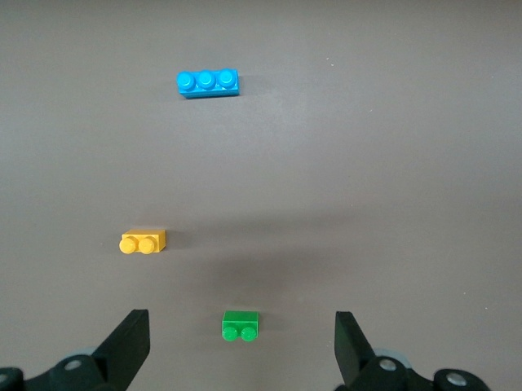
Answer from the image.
Which way must the green brick at (240, 323) move to reach the yellow block at (136, 240), left or right?
Answer:
Left
Are the fingertips left or right of the blue three-stud brick at (204, 83) from this viewpoint?
Answer:
Right
In the image, to move the green brick at (240, 323) to the yellow block at (136, 240), is the direction down or up?
Answer:
Up
From the blue three-stud brick at (204, 83), which vertical direction in the image leads to the green brick at (240, 323)? Say up or down.
Answer:
Down
